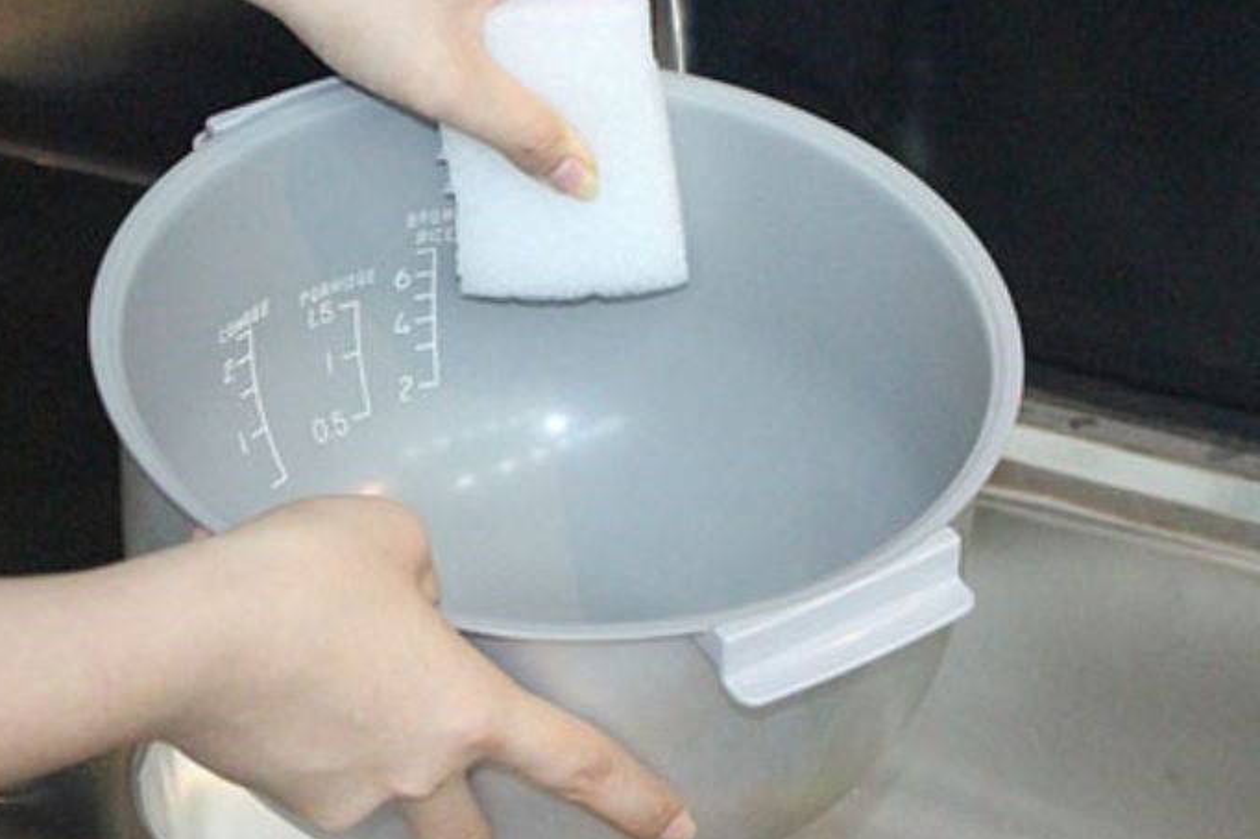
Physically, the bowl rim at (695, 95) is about 25.0 centimetres in length.
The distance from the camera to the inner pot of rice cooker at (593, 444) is 109.1 centimetres.
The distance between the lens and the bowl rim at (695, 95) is 102.9 centimetres.
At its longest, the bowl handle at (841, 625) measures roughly 6.2 centimetres.
